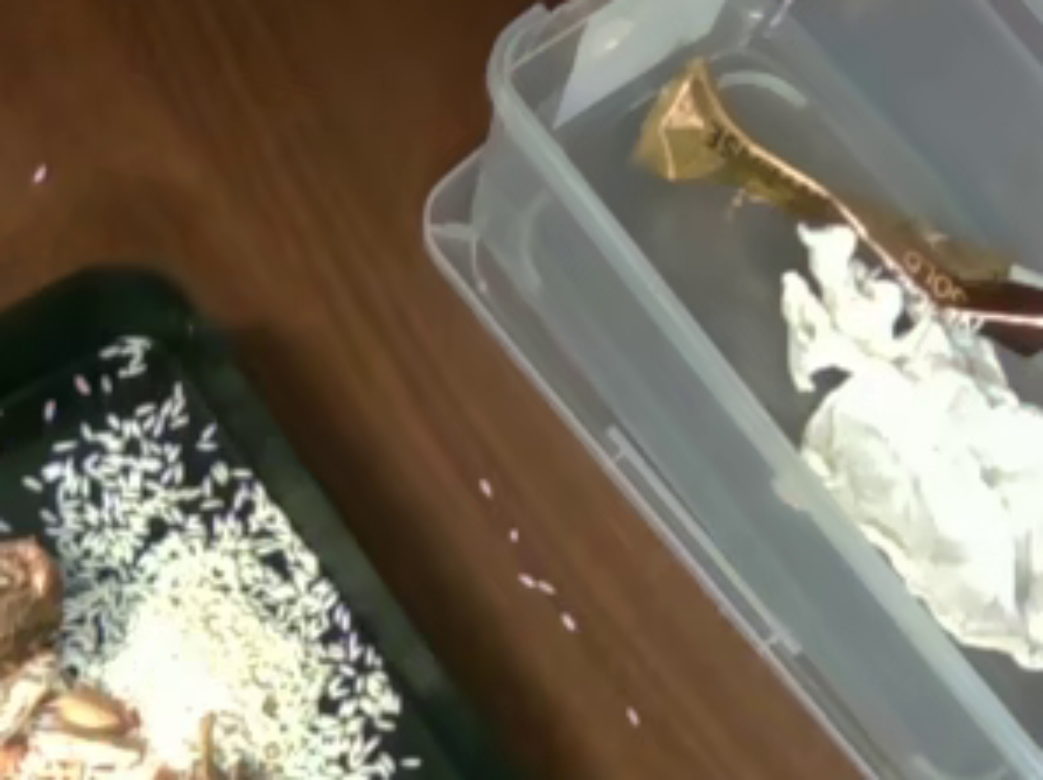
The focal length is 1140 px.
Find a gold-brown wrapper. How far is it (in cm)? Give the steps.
Position in the image: (698, 148)
Opposite edges: (655, 102), (1041, 349)
Size in the image = √((1041 - 655)² + (349 - 102)²) = 458 px
Physical size ≈ 17.2 cm
Distance from the camera = focal length × physical size / size in the image = 1140 × 17.2 / 458 = 42.8 cm
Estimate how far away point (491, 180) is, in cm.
38.4
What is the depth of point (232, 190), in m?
0.404
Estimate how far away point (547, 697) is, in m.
0.386
